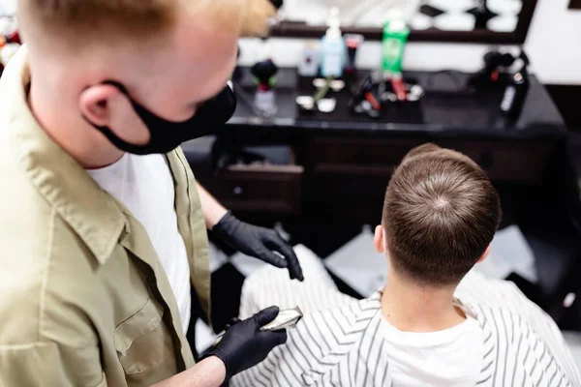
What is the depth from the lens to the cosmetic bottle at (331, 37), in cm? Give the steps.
Edges: (334, 6), (332, 77)
Actual span across the line of sight ~ 33.1 cm
Span in the image = sqrt((334 - 332)**2 + (77 - 6)**2) = 71 px
Focal length ~ 520 px
Distance = focal length * actual span / span in the image = 520 * 33.1 / 71 = 242.4 cm
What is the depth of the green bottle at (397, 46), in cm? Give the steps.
Edges: (398, 18), (387, 71)
Actual span across the line of sight ~ 25.2 cm
Span in the image = sqrt((398 - 387)**2 + (71 - 18)**2) = 54 px
Distance = focal length * actual span / span in the image = 520 * 25.2 / 54 = 242.7 cm
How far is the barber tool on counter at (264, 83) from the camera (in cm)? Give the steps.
Edges: (265, 39), (262, 116)
Actual span across the line of sight ~ 33.7 cm
Span in the image = sqrt((265 - 262)**2 + (116 - 39)**2) = 77 px
Distance = focal length * actual span / span in the image = 520 * 33.7 / 77 = 227.6 cm
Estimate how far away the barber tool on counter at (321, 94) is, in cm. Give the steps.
Edges: (296, 103), (344, 81)
Actual span across the line of sight ~ 23.9 cm
Span in the image = sqrt((344 - 296)**2 + (103 - 81)**2) = 53 px
Distance = focal length * actual span / span in the image = 520 * 23.9 / 53 = 234.5 cm
